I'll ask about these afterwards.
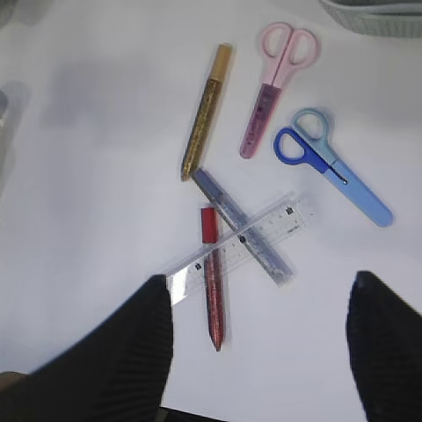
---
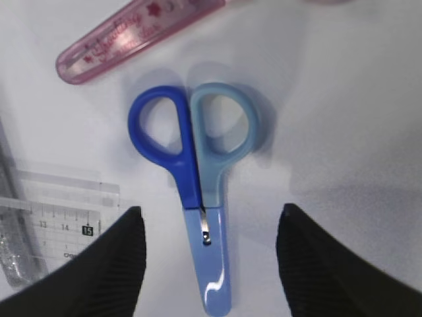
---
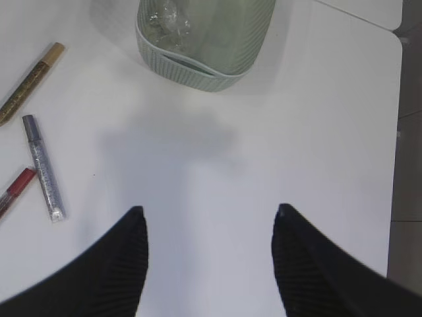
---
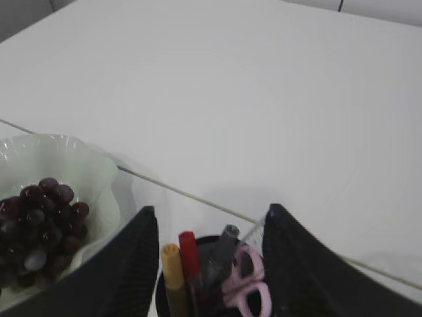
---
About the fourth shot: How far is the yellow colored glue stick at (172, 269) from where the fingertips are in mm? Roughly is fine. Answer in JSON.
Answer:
{"result_mm": 109}
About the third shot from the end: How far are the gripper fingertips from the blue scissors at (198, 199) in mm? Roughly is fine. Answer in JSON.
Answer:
{"result_mm": 22}
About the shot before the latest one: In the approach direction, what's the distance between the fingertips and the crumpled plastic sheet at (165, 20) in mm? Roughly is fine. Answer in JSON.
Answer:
{"result_mm": 358}
